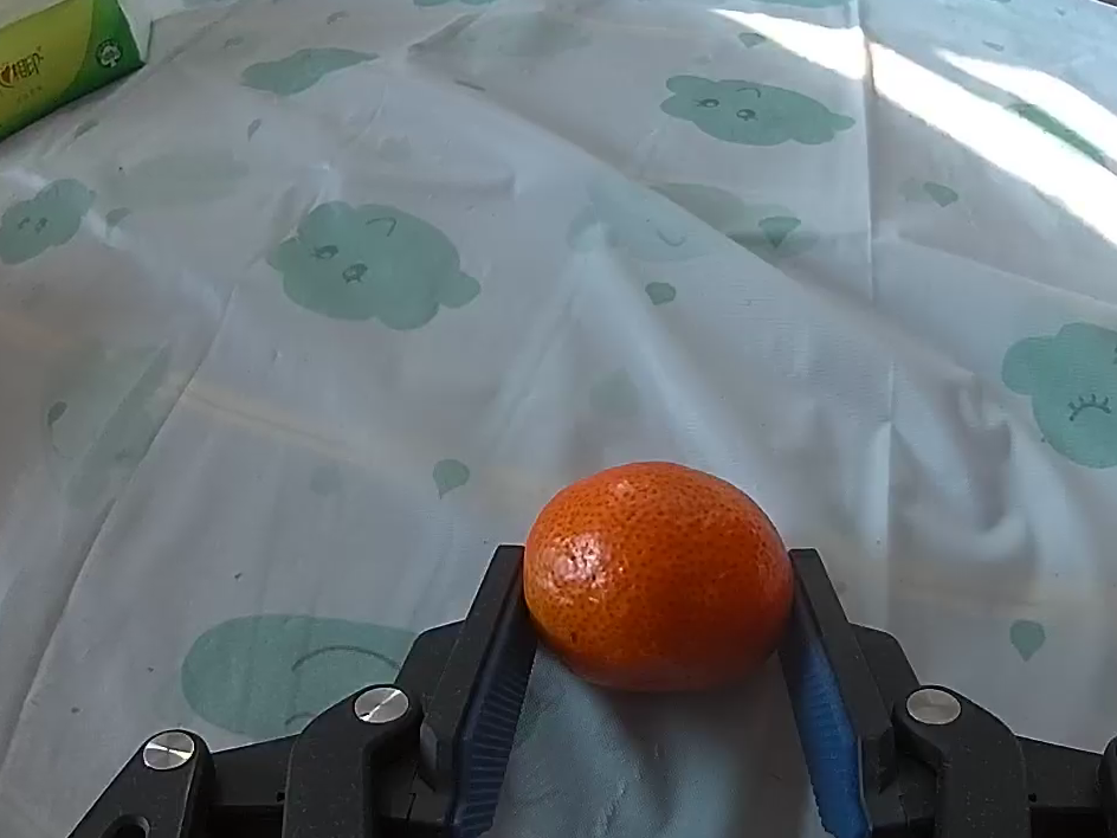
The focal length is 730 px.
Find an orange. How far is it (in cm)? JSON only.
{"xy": [659, 578], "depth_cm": 9.4}
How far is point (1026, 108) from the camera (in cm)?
25.3
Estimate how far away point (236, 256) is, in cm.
18.5
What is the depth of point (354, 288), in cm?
17.7
